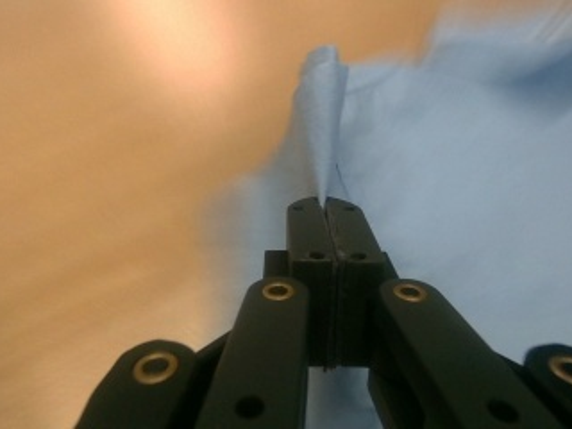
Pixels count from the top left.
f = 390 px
The 3D distance between the surface at (127, 297) and the surface at (519, 181) comes to 17.8 cm.
The range from the camera to the surface at (419, 81) is 20.4 cm.
Between the surface at (458, 100) and the surface at (233, 267), the object deeper in the scene is the surface at (458, 100).
The surface at (127, 297) has a depth from the camera of 15.4 cm.
Seen from the camera, the surface at (163, 292) lies at a depth of 15.4 cm.
